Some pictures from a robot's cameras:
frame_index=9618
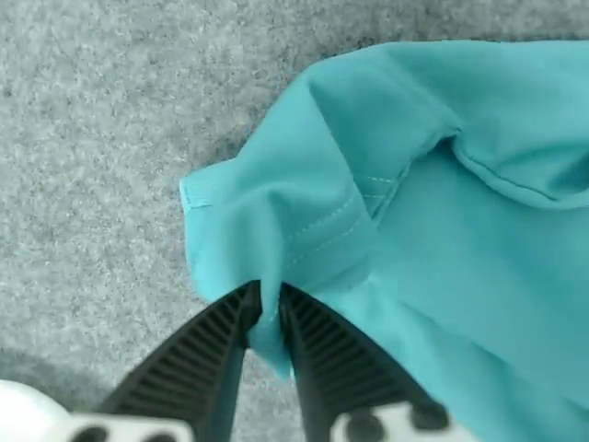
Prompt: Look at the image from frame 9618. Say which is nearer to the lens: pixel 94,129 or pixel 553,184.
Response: pixel 553,184

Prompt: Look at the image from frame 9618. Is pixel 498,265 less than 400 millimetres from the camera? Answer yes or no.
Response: Yes.

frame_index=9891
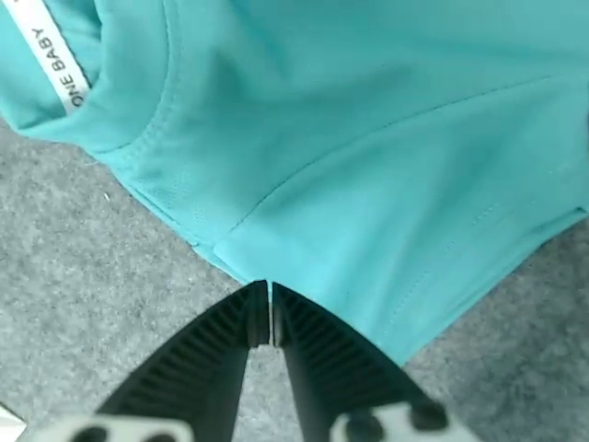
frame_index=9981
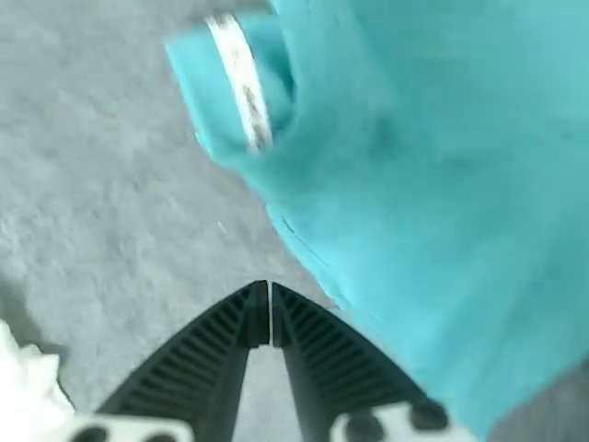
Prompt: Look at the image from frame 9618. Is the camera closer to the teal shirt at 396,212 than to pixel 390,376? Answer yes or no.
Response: No.

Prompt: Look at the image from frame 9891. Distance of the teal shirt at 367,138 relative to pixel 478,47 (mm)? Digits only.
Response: 46

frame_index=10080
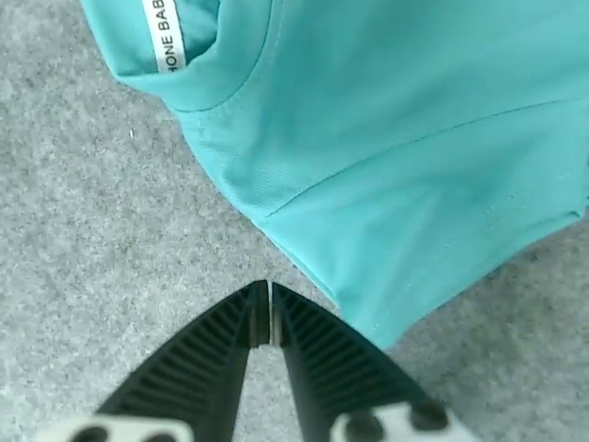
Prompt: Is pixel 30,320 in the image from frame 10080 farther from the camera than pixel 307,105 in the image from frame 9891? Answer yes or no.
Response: Yes.

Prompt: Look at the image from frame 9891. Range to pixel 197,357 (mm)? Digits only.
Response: 96

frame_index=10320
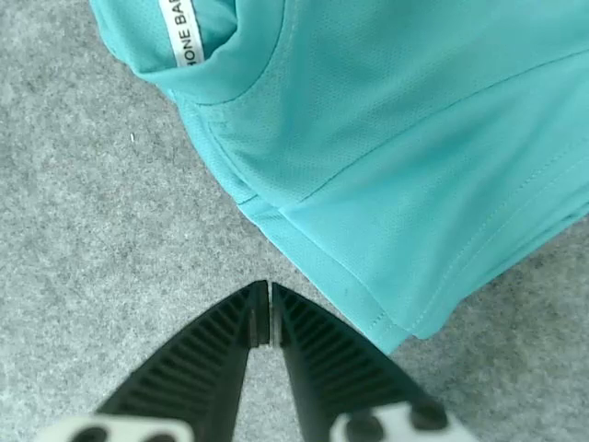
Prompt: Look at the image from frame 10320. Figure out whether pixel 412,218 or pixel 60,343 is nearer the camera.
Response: pixel 412,218

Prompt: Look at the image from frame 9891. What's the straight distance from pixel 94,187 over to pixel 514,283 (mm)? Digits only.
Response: 160

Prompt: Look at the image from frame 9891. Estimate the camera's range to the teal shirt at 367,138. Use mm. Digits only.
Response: 147

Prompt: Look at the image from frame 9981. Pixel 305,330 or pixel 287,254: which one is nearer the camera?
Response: pixel 305,330

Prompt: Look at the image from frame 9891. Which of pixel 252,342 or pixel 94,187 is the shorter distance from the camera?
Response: pixel 252,342

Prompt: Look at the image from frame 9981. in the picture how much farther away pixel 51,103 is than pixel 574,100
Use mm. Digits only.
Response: 40

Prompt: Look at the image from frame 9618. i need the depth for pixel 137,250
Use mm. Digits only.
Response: 195

